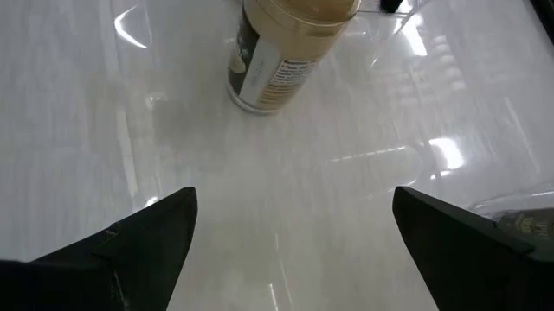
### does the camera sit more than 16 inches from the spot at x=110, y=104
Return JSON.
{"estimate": false}

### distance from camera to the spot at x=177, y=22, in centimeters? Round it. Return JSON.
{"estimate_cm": 24}

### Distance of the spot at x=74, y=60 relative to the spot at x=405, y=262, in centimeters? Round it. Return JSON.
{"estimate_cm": 31}

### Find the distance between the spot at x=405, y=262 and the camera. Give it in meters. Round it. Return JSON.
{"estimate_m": 0.24}

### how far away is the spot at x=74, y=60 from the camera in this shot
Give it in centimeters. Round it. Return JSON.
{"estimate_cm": 21}

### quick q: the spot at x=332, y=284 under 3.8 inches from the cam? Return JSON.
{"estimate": false}

